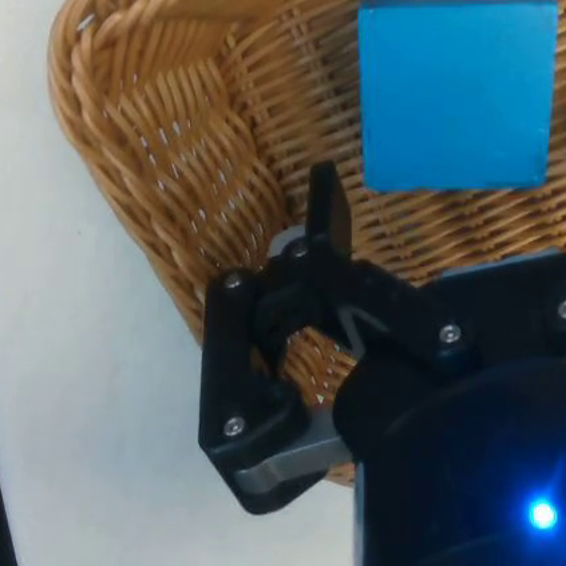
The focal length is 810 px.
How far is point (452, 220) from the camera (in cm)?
28.9
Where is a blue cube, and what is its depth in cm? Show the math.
Pixel: (456, 51)
Edge pixels: (361, 85), (552, 81)
Apparent span = √((552 − 361)² + (85 − 81)²) = 191 px
True span ≈ 4.9 cm
Depth = focal length × true span / apparent span = 810 × 4.9 / 191 = 20.8 cm
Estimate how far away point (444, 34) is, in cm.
20.5
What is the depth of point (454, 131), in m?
0.217
